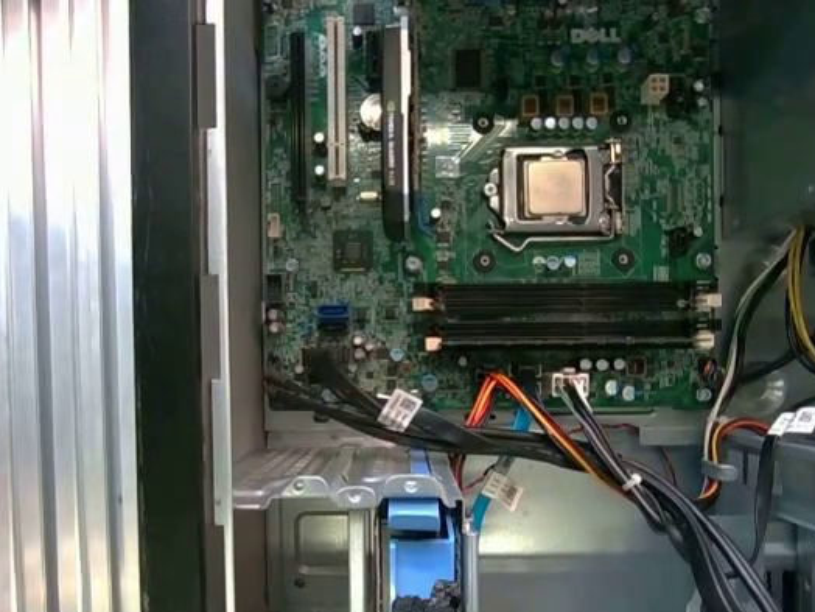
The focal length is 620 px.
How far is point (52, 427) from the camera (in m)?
0.359
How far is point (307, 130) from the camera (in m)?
0.329
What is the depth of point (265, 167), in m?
0.334
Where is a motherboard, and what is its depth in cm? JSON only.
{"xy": [512, 203], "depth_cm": 32.8}
